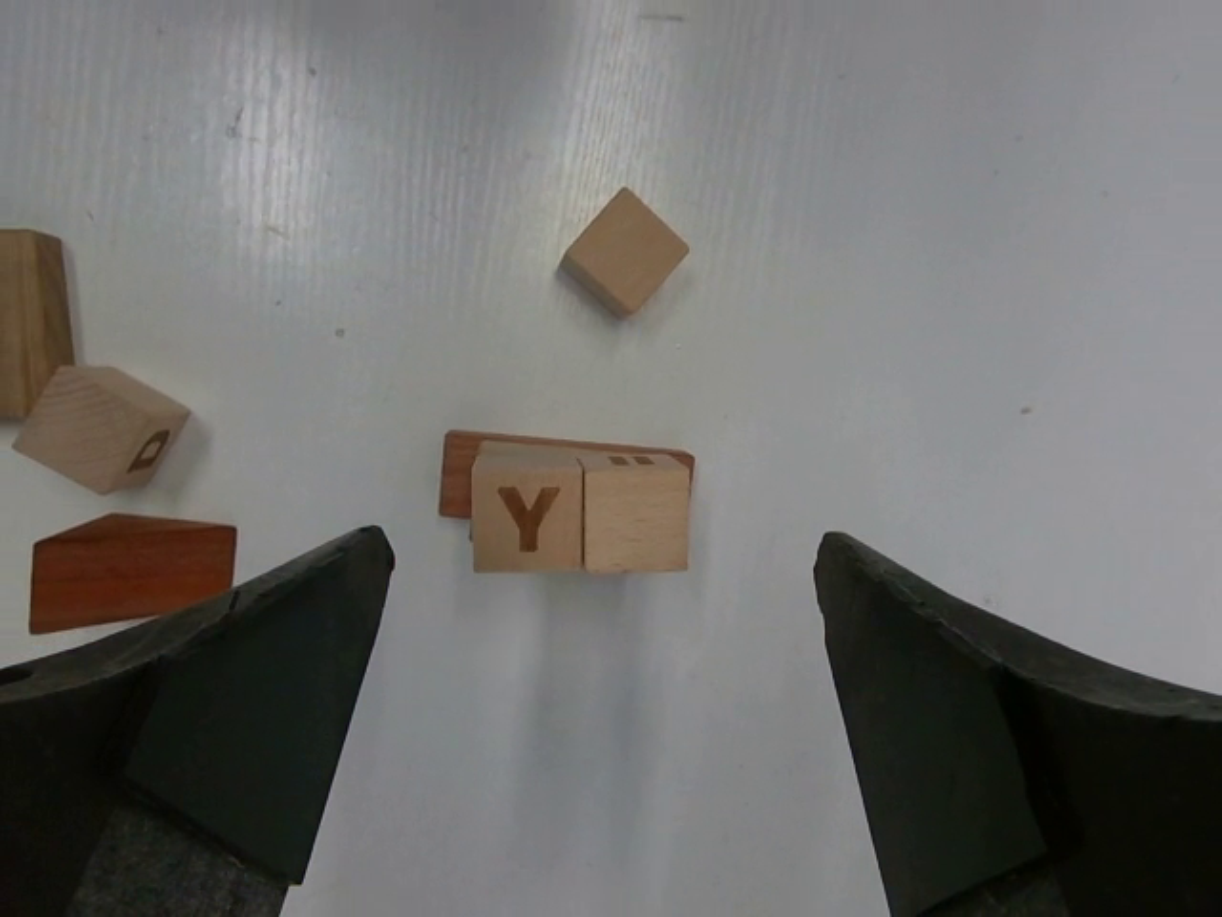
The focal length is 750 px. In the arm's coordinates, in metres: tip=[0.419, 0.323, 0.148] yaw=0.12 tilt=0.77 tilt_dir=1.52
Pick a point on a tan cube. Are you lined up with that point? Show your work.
Tan cube: at (100, 426)
Spot straight below the gripper: (573, 496)
Gap right in the picture ≈ -0.143 m
Gap up in the picture ≈ 0.017 m
Picture right, in the arm's axes = (cos(yaw), sin(yaw)) = (cos(0.12), sin(0.12)) = (0.993, 0.120)
Picture up, in the arm's axes = (-sin(yaw), cos(yaw)) = (-0.120, 0.993)
Move = gap right × picture right + gap up × picture up = -0.143 × (0.993, 0.120) + 0.017 × (-0.120, 0.993) = (-0.144, 0.000) m
Goal = tip + move = (0.419, 0.323) + (-0.144, 0.000) = (0.275, 0.323) m
Distance to move = √((-0.144)² + 0.000²) = 0.144 m
Lined up (within 0.02 m)? 0.144 ≥ 0.02, so no
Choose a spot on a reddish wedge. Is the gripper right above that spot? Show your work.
Reddish wedge: at (130, 570)
Spot straight below the gripper: (573, 496)
Gap right in the picture ≈ -0.140 m
Gap up in the picture ≈ -0.031 m
Picture right, in the arm's axes = (cos(yaw), sin(yaw)) = (cos(0.12), sin(0.12)) = (0.993, 0.120)
Picture up, in the arm's axes = (-sin(yaw), cos(yaw)) = (-0.120, 0.993)
Move = gap right × picture right + gap up × picture up = -0.140 × (0.993, 0.120) + (-0.031) × (-0.120, 0.993) = (-0.135, -0.048) m
Goal = tip + move = (0.419, 0.323) + (-0.135, -0.048) = (0.284, 0.275) m
Distance to move = √((-0.135)² + (-0.048)²) = 0.143 m
Lined up (within 0.02 m)? 0.143 ≥ 0.02, so no
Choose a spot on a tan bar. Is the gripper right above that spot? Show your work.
Tan bar: at (33, 321)
Spot straight below the gripper: (573, 496)
Gap right in the picture ≈ -0.168 m
Gap up in the picture ≈ 0.050 m
Picture right, in the arm's axes = (cos(yaw), sin(yaw)) = (cos(0.12), sin(0.12)) = (0.993, 0.120)
Picture up, in the arm's axes = (-sin(yaw), cos(yaw)) = (-0.120, 0.993)
Move = gap right × picture right + gap up × picture up = -0.168 × (0.993, 0.120) + 0.050 × (-0.120, 0.993) = (-0.173, 0.029) m
Goal = tip + move = (0.419, 0.323) + (-0.173, 0.029) = (0.246, 0.352) m
Distance to move = √((-0.173)² + 0.029²) = 0.175 m
Lined up (within 0.02 m)? 0.175 ≥ 0.02, so no
